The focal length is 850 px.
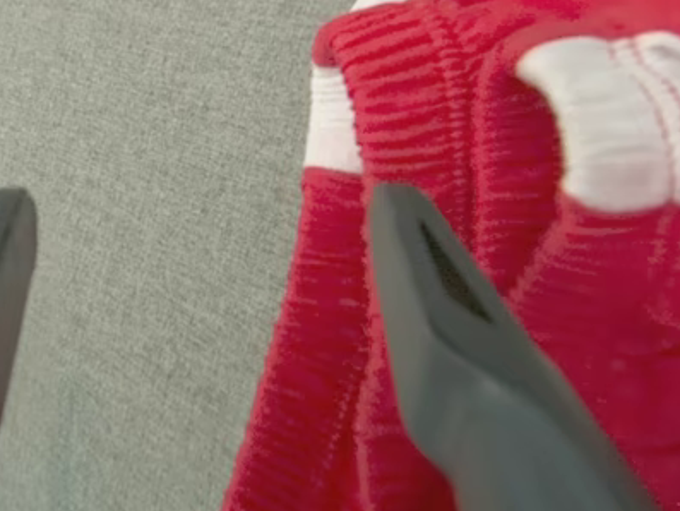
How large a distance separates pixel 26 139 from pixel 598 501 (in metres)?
0.238

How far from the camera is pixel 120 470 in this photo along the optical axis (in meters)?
0.227

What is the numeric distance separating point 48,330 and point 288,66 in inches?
4.48

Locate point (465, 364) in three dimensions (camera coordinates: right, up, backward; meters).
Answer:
(0.011, -0.010, -0.086)

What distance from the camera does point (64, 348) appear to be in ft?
0.805

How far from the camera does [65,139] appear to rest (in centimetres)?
25.5

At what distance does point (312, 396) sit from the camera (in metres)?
0.140

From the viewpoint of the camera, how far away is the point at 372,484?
12.7 centimetres

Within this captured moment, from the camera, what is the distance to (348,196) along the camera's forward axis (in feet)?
0.472

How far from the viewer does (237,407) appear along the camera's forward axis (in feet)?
0.664

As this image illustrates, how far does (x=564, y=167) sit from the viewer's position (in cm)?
11.1

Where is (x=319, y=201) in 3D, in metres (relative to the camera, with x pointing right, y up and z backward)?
(-0.004, 0.009, -0.145)

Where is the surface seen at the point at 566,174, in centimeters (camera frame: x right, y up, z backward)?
(2.7, 1.0, -11.1)

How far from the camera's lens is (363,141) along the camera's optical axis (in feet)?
0.417
